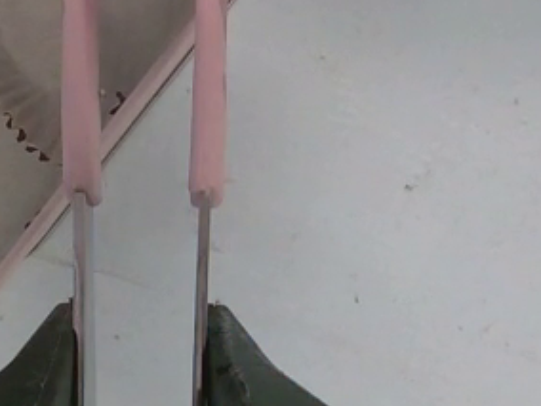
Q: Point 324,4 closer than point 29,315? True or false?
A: true
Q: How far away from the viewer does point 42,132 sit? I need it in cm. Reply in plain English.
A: It's roughly 20 centimeters from the lens.
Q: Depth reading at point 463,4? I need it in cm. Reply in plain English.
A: About 22 centimeters.
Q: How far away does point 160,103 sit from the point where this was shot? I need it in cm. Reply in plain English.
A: Close to 23 centimeters.
